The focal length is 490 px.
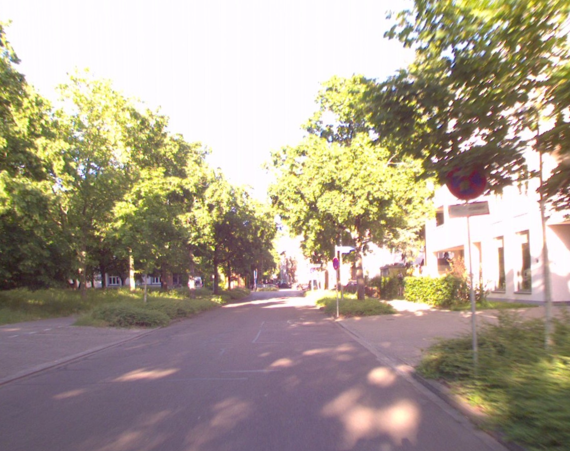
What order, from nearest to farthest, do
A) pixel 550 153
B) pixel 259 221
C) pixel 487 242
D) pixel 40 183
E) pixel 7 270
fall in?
pixel 550 153, pixel 7 270, pixel 40 183, pixel 487 242, pixel 259 221

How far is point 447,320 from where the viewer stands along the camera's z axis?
17.3m

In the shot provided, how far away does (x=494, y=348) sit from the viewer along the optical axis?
22.6ft

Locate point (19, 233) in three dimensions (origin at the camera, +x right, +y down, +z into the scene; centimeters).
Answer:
(-1084, 37, 1991)

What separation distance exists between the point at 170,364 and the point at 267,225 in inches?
1586

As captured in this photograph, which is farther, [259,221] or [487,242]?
[259,221]

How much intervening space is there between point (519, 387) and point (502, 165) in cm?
271

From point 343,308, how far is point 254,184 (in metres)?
26.9

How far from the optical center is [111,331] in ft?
53.9

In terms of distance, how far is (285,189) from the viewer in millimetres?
21297

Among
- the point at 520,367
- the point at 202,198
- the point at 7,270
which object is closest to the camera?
the point at 520,367

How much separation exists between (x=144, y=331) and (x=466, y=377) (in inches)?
510

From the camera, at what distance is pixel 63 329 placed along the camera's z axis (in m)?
16.0

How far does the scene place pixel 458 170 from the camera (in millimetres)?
7154

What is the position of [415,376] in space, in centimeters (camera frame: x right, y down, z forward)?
(209, 239, 766)

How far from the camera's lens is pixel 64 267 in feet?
73.0

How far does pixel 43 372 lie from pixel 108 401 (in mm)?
3560

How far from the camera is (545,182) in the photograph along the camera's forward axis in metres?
6.87

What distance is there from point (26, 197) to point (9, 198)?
63 centimetres

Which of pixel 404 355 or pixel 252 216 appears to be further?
pixel 252 216

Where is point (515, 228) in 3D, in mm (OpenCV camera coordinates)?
(11533, 247, 24815)

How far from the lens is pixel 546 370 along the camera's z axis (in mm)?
5227

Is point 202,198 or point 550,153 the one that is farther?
point 202,198
